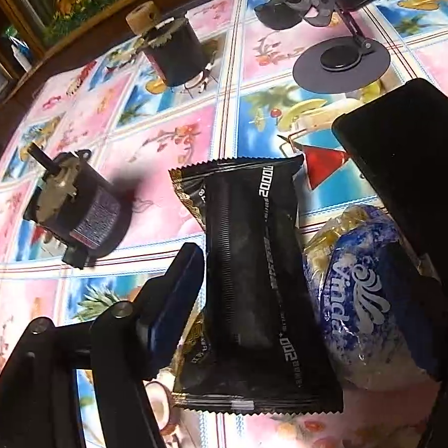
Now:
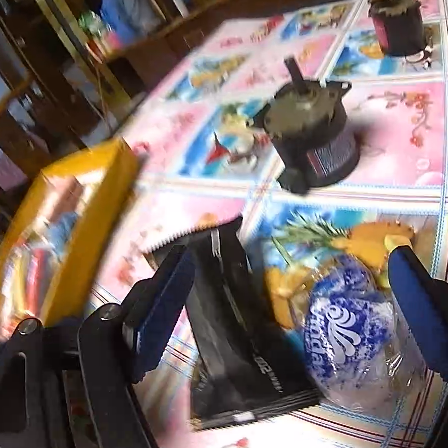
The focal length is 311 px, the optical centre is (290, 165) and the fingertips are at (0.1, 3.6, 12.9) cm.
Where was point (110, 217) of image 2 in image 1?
out of view
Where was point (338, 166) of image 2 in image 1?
[106, 234]
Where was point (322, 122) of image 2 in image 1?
[67, 202]
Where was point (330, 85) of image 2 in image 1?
[78, 156]
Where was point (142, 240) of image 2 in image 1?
[4, 333]
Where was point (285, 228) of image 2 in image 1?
[84, 303]
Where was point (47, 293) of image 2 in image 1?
out of view
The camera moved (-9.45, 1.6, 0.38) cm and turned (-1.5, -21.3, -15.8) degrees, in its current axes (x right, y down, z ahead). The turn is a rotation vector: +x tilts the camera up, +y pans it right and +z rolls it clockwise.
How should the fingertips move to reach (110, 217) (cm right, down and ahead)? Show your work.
Match in image 1: out of view, so can't triangulate
Depth by eye ≈ 30.4 cm
Right of the camera ≈ -20.1 cm
Down from the camera ≈ 5.8 cm
From the fingertips = (right, down, depth) − fingertips = (-20.1, 5.8, 30.4) − (0.1, 3.6, 12.9) = (-20.2, 2.2, 17.5) cm
Is that point where the fingertips would close? no
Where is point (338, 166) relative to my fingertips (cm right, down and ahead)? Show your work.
Match in image 1: (106, 234)
Lens distortion: too large to triangulate
Depth by eye ≈ 21.9 cm
Right of the camera = (x − centre x) × depth / focal length = (338 − 290) × 21.9 / 311 = 3.4 cm
Down from the camera = (y − centre y) × depth / focal length = (166 − 165) × 21.9 / 311 = 0.1 cm
From the fingertips = (right, down, depth) − fingertips = (3.4, 0.1, 21.9) − (0.1, 3.6, 12.9) = (3.3, -3.5, 9.0) cm
Is that point where the fingertips would close? no
